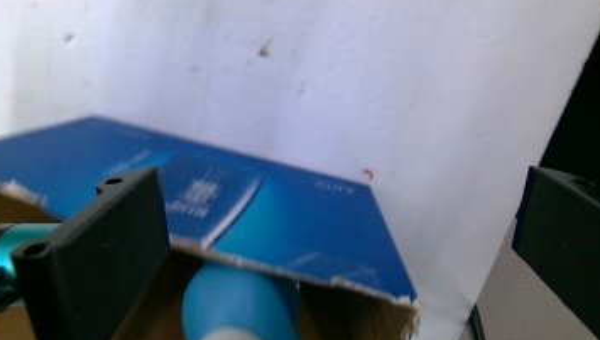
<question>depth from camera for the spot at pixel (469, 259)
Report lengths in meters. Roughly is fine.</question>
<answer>The camera is 0.35 m from the spot at pixel (469, 259).</answer>
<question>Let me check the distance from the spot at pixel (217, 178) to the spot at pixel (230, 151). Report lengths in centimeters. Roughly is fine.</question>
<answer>~7 cm</answer>
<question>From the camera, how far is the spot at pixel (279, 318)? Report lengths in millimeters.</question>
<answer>Somewhere near 171 mm.</answer>
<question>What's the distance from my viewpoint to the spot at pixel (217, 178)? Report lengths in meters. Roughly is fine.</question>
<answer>0.25 m from the camera.</answer>
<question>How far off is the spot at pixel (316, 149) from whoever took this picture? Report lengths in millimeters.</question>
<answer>The spot at pixel (316, 149) sits about 319 mm away.</answer>
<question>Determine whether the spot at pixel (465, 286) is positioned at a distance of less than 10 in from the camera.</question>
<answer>no</answer>
